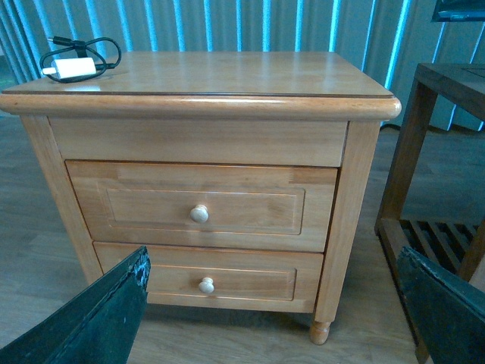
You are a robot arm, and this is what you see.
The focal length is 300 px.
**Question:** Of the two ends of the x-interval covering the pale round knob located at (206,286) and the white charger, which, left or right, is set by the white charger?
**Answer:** left

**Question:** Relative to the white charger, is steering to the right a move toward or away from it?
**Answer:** away from

